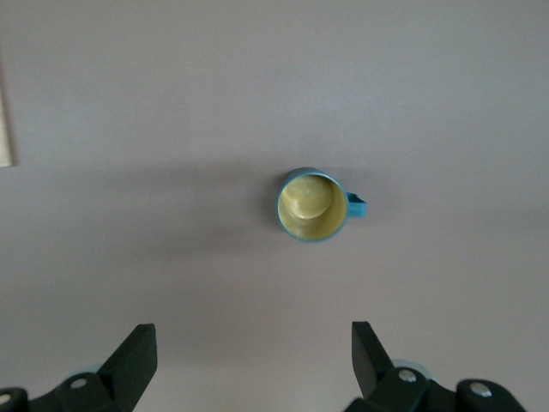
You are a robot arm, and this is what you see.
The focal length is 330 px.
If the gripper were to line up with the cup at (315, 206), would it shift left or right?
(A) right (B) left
A
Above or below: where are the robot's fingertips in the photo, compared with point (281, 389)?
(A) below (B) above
B
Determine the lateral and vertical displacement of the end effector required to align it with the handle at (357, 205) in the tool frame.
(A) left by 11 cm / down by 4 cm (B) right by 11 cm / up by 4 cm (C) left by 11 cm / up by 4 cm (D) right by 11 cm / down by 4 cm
B
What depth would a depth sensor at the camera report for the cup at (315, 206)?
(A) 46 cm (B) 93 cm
A
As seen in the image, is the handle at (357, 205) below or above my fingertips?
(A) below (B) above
B
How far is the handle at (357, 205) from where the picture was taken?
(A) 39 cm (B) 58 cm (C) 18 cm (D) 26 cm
A
